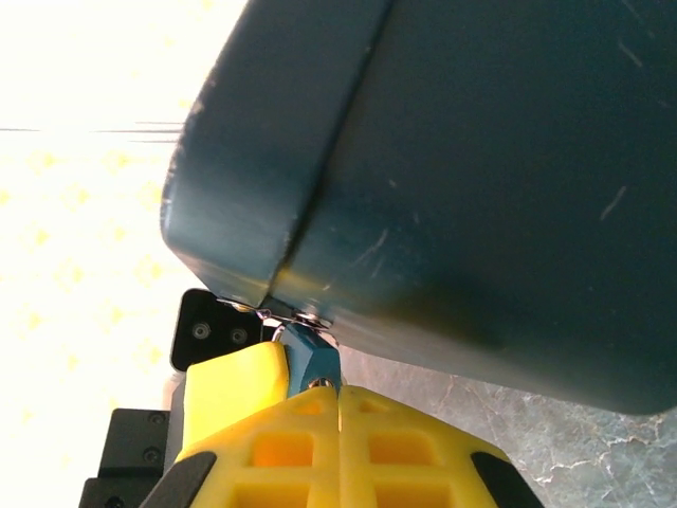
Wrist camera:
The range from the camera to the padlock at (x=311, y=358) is 108 mm.
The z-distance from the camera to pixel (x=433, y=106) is 56 mm.
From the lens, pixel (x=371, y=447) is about 70 mm away.
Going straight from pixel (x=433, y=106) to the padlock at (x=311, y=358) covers 74 mm.
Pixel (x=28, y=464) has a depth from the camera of 604 mm.
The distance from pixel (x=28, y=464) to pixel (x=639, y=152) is 812 mm.
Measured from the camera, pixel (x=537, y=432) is 167 mm away.
